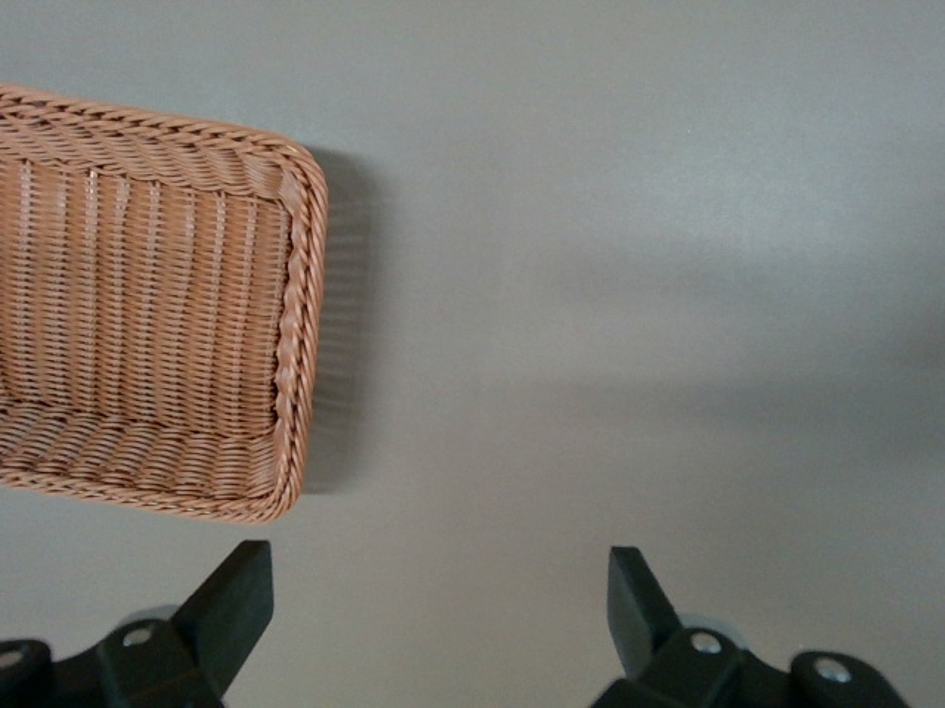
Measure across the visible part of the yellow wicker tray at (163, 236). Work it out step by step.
Actual span ~ 24.4 cm
Edge pixels: (134, 505), (167, 115)
Apparent span = sqrt((167 - 134)**2 + (505 - 115)**2) = 391 px
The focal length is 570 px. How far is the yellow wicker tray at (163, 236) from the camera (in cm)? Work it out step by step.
Distance = focal length * actual span / apparent span = 570 * 24.4 / 391 = 35.6 cm
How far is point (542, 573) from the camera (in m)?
0.456
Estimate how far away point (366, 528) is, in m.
0.445
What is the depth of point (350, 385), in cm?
41.9
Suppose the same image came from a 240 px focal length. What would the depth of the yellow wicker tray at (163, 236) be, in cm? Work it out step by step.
Distance = focal length * actual span / apparent span = 240 * 24.4 / 391 = 15.0 cm
